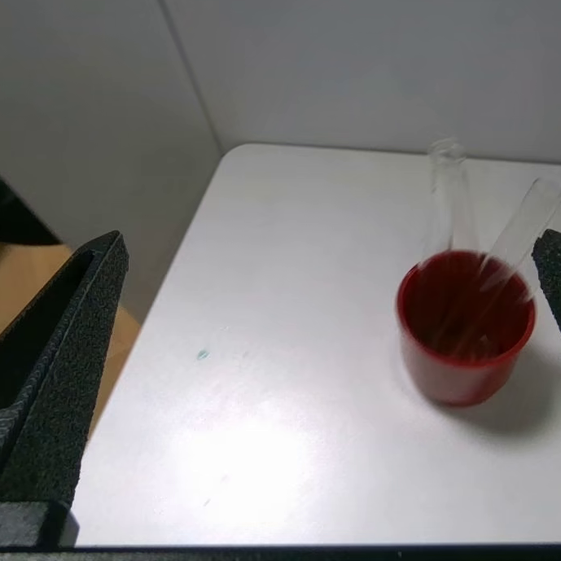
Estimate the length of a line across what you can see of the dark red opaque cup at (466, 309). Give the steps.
Real size ≈ 10.6 cm
Opposite edges: (466, 251), (466, 405)
Apparent size = 405 - 251 = 154 px
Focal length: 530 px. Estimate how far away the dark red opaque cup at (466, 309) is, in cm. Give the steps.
Distance from the camera = focal length · real size / apparent size = 530 · 10.6 / 154 = 36.5 cm
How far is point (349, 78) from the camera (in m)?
0.47
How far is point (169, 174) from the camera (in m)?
0.68
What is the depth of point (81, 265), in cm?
10.8
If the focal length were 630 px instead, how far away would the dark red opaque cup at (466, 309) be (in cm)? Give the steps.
Distance from the camera = focal length · real size / apparent size = 630 · 10.6 / 154 = 43.4 cm
